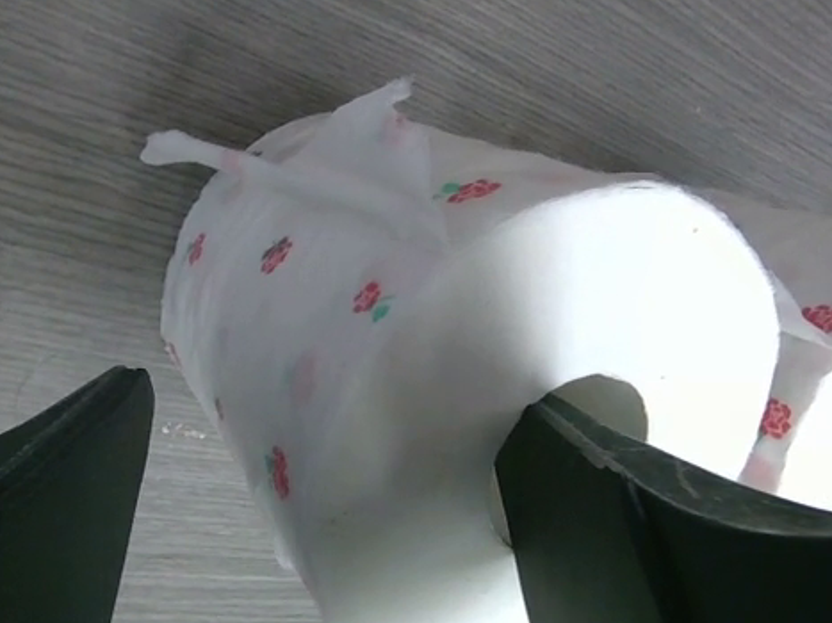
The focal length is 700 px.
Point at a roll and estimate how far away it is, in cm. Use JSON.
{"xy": [385, 283], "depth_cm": 11.1}
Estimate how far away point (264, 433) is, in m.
0.13
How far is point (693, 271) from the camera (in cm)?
12.4
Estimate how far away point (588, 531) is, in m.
0.09
